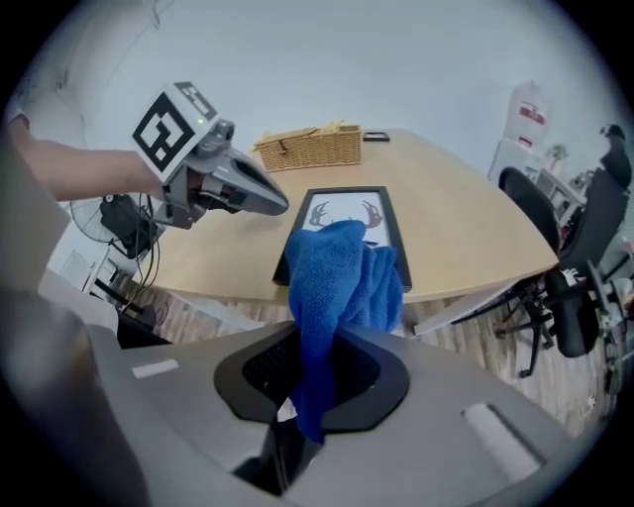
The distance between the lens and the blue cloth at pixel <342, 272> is 10.0 centimeters.
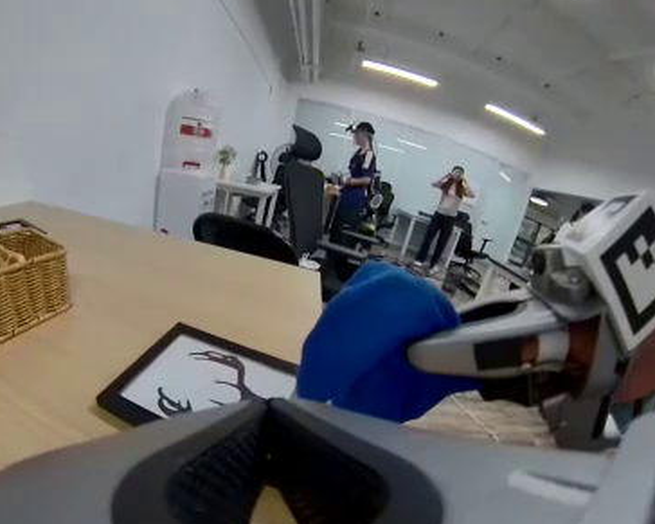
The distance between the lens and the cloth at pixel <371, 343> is 19.4 centimeters.
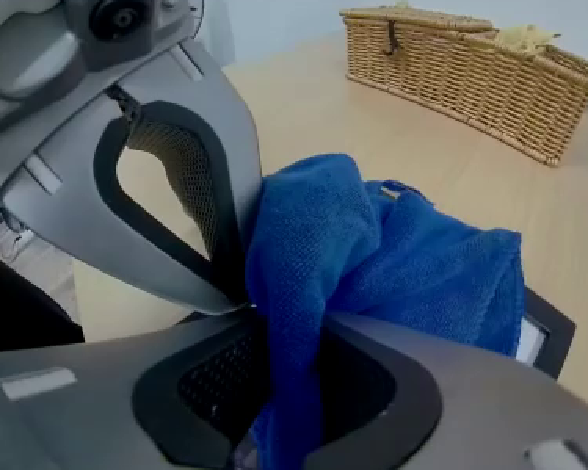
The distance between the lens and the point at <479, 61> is 15.3 centimeters.
